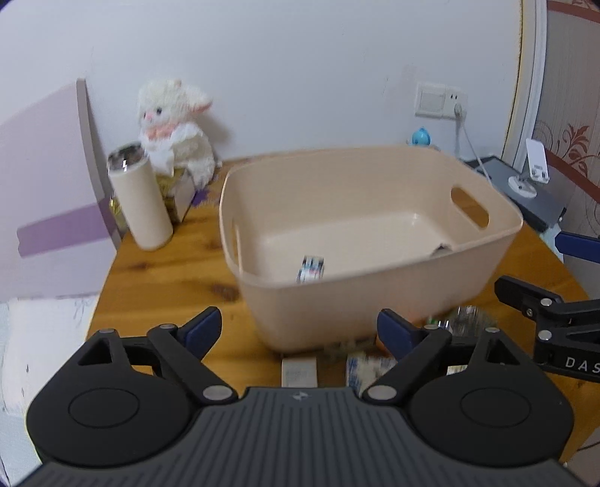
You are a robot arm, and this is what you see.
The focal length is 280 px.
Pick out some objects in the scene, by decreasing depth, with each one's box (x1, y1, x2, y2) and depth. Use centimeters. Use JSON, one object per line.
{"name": "white power outlet", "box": [415, 83, 467, 119], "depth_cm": 60.5}
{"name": "blue round toy", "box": [411, 127, 431, 146], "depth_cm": 58.6}
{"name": "white plush toy", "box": [138, 80, 216, 189], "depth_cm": 44.7}
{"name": "gold box", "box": [110, 168, 195, 234], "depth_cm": 42.7}
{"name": "beige plastic basket", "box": [219, 145, 522, 352], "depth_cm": 37.7}
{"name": "blue and white packet", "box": [297, 255, 324, 283], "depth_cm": 31.3}
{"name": "white tumbler", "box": [108, 144, 173, 251], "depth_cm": 30.9}
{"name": "small white box", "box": [281, 357, 318, 388], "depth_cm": 23.1}
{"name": "blue and white packet", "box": [346, 353, 397, 397], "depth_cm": 22.1}

